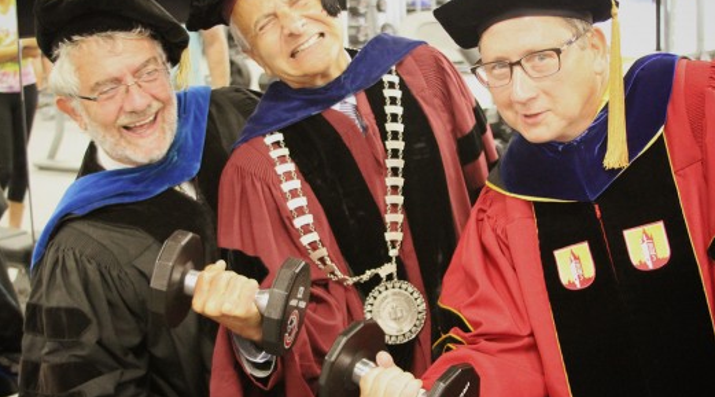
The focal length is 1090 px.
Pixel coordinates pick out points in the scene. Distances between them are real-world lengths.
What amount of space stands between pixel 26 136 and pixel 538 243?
1.36 metres

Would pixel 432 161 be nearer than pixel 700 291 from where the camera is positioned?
No

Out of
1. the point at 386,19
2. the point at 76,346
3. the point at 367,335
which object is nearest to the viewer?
the point at 367,335

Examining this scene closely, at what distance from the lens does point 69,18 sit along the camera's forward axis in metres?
2.64

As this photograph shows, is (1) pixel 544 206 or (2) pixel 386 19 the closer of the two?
(1) pixel 544 206

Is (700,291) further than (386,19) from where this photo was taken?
No

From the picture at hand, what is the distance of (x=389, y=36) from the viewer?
3.01 m

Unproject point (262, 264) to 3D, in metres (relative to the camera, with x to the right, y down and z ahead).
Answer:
(-0.24, 0.16, 2.73)

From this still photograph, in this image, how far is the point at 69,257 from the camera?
2737 mm

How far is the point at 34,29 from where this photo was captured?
2743mm

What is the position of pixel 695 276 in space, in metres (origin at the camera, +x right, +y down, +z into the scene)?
(0.76, 0.18, 2.43)

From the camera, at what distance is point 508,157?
258 centimetres

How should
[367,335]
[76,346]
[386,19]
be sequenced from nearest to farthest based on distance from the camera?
1. [367,335]
2. [76,346]
3. [386,19]

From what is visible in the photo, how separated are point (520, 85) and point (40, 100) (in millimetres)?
1229

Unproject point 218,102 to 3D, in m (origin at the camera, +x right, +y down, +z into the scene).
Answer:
(-0.37, -0.26, 2.96)

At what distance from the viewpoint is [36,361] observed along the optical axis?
2.79 m

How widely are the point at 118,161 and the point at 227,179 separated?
273 millimetres

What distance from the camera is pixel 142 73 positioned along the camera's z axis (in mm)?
2711

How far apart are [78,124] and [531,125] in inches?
44.0

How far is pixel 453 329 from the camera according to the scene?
2540mm

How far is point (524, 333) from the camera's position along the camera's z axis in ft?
8.18

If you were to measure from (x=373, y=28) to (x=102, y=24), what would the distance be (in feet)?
3.96

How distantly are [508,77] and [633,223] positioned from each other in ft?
1.43
